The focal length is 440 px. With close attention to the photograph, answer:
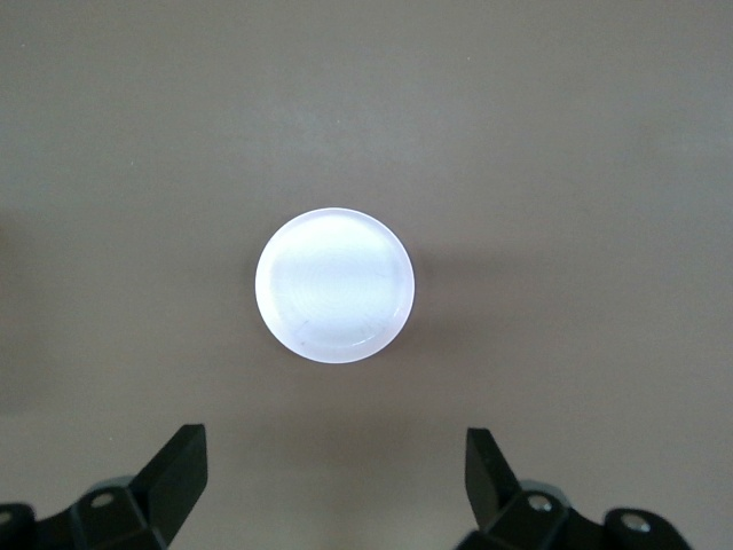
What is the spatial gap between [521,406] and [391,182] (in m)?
0.33

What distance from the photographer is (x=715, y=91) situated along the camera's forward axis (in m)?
0.50

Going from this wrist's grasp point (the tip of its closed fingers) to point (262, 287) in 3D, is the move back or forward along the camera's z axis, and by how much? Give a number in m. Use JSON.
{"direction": "forward", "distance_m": 0.354}

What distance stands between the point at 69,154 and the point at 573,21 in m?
0.58

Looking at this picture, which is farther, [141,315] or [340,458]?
[340,458]

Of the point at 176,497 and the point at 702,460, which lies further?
the point at 702,460

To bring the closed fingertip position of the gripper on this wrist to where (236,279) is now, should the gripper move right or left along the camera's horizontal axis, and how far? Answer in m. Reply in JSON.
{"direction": "left", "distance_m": 0.148}

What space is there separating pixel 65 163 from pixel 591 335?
65.7 centimetres

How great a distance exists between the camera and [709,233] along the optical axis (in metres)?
0.53

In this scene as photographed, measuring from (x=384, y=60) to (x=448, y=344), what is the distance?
33.8 cm

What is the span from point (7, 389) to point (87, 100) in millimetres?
370

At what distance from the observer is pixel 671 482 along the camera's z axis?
0.58 metres

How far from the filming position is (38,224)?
514 mm

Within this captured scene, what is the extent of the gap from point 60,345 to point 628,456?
0.74 metres

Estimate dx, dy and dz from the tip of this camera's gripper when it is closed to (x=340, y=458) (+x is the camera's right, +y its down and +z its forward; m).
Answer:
(-0.027, 0.177, 0.410)

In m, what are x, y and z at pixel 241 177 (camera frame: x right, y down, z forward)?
(-0.147, -0.115, 0.508)

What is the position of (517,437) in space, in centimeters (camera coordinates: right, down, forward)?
(19.1, 20.7, 57.0)

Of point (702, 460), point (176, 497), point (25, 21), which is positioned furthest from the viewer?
point (702, 460)

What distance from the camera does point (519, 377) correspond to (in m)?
0.56

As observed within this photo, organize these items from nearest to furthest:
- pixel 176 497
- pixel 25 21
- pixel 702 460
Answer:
pixel 176 497, pixel 25 21, pixel 702 460

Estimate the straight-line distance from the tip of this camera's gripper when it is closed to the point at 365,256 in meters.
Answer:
0.37

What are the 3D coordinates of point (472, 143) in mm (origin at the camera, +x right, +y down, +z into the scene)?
(117, -152, 505)

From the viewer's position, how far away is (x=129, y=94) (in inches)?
19.30

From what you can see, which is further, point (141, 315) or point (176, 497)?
point (141, 315)

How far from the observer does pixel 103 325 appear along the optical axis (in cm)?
53.8

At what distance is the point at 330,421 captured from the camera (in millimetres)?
564

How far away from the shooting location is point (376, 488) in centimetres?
58.1
